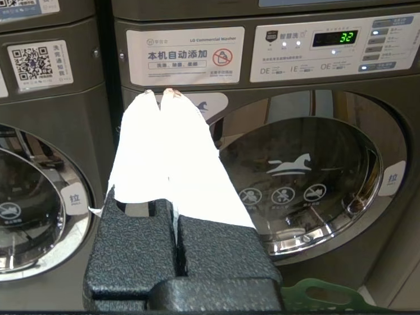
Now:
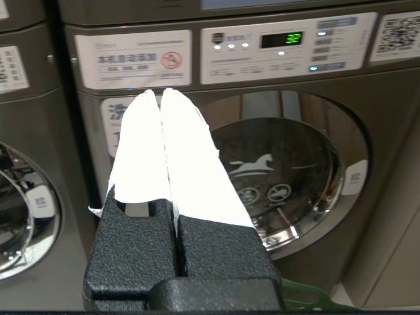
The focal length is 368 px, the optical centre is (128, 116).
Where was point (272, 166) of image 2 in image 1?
[310, 165]
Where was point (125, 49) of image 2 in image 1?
[176, 45]
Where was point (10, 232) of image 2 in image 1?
[40, 228]
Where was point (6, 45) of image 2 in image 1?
[55, 39]
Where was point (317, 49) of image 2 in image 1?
[370, 49]
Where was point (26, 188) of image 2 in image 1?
[61, 185]
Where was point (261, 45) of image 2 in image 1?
[314, 43]
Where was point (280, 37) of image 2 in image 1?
[334, 36]
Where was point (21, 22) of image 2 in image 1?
[71, 16]
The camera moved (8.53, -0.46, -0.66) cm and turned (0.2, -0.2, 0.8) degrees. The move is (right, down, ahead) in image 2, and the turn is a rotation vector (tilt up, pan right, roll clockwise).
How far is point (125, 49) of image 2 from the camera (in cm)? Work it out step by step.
Same point in image 1: (176, 45)
Lens distortion: small
Without the rotation = (176, 45) rotated by (-0.2, 0.2, -0.8) degrees = (176, 46)
Shift in x = 176 - 125 = 51 px
Pixels from centre = 176 - 128 = 48 px
Depth = (focal length * move right - pixels from centre * move ahead) / shift = (368 * 8.53 - 48 * (-0.66)) / 51 = (3139.04 - (-31.68)) / 51 = 3170.72 / 51 = 62.2 cm
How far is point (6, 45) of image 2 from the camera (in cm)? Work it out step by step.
Same point in image 1: (55, 39)
Lens distortion: small
Without the rotation = (55, 39) rotated by (-0.2, 0.2, -0.8) degrees = (55, 41)
Shift in x = 55 - 6 = 49 px
Pixels from centre = 55 - 128 = -73 px
Depth = (focal length * move right - pixels from centre * move ahead) / shift = (368 * 8.53 - (-73) * (-0.66)) / 49 = (3139.04 - 48.18) / 49 = 3090.86 / 49 = 63.1 cm
